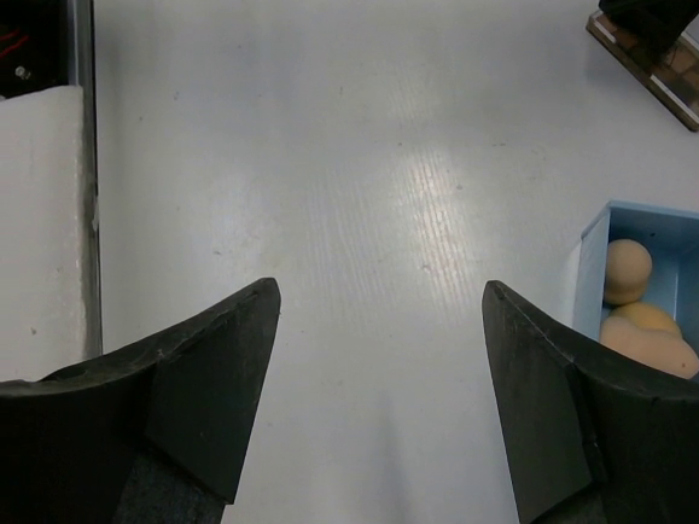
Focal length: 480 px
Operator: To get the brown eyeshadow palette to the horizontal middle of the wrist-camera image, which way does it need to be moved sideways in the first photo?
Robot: left
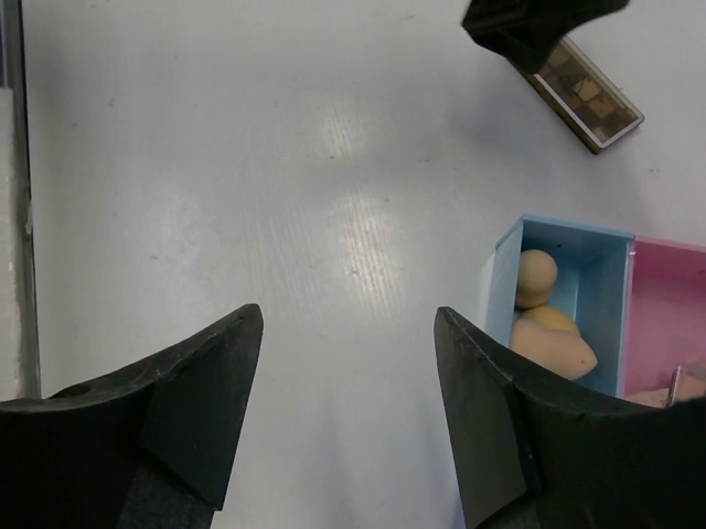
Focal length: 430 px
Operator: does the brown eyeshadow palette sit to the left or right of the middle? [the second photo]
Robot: right
